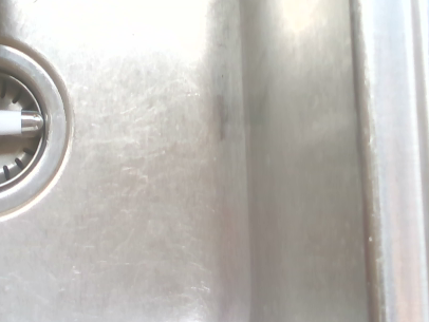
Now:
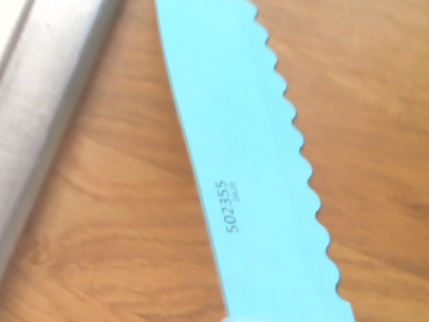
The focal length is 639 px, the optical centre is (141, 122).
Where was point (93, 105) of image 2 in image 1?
out of view
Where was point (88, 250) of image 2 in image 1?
out of view
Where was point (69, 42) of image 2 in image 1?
out of view
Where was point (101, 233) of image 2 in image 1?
out of view
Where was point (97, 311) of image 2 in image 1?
out of view
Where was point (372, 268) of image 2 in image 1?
out of view
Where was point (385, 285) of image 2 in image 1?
out of view
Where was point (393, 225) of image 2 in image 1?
out of view
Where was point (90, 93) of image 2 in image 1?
out of view
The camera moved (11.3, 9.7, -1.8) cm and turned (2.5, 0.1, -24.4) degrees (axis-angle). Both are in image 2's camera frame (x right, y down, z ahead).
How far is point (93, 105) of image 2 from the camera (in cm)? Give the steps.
Same point in image 1: out of view, so can't triangulate
Estimated depth ~ 21.9 cm
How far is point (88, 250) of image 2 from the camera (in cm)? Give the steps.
Same point in image 1: out of view, so can't triangulate
Estimated depth ~ 21.6 cm
